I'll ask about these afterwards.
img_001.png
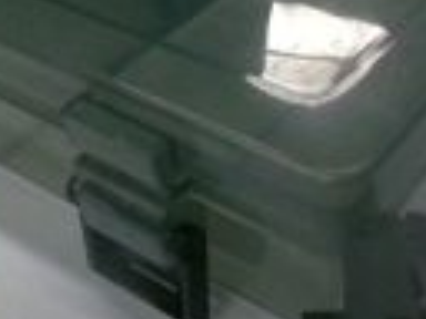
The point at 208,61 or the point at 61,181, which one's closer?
The point at 208,61
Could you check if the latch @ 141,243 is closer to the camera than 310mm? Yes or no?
Yes
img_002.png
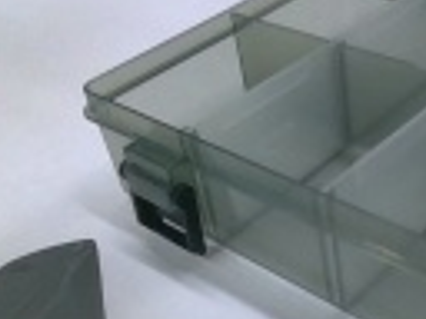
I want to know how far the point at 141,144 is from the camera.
212mm
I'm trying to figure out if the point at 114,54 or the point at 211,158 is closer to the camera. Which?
The point at 211,158
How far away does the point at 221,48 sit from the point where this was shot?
263mm
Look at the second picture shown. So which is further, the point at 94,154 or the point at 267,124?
The point at 94,154
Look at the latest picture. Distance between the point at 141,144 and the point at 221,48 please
67mm
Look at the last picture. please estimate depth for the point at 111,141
233mm
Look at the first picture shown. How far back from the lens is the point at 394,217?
95mm
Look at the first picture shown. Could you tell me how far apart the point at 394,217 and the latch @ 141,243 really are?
47mm
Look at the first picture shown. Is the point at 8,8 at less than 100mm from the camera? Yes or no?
No
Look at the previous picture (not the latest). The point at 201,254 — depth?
124mm
